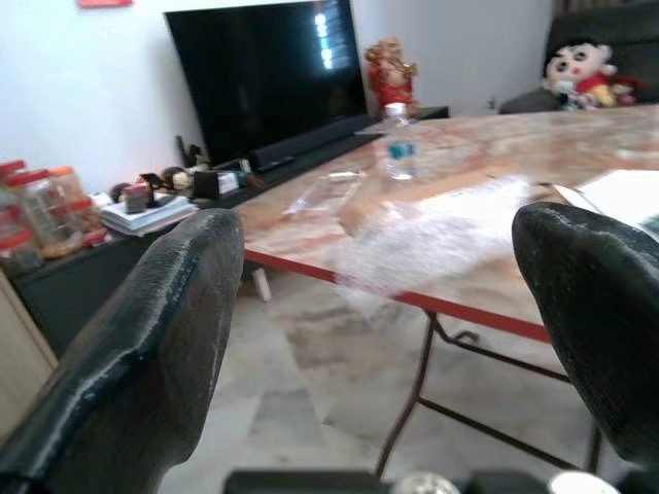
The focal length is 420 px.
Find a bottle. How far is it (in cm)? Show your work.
Pixel: (402, 148)
Edges: (396, 103), (403, 179)
Span in the image = √((403 - 396)² + (179 - 103)²) = 76 px
True span ≈ 13.5 cm
Distance from the camera = focal length · true span / span in the image = 420 · 13.5 / 76 = 74.6 cm
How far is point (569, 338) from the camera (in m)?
0.078
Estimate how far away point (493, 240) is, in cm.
41.6
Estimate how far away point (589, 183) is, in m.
0.570
